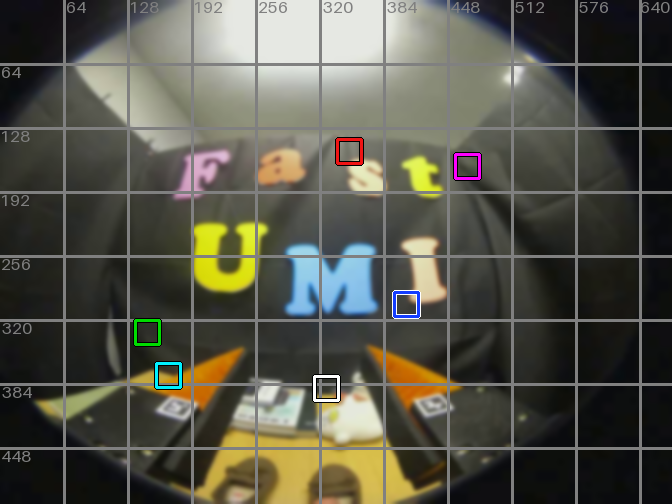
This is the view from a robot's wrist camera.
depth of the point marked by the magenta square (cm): 101.2
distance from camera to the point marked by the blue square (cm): 86.7
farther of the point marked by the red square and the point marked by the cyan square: point marked by the red square
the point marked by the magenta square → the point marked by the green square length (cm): 183.9
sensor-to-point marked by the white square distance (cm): 74.3
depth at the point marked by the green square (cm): 70.6
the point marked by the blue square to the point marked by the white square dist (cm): 50.0
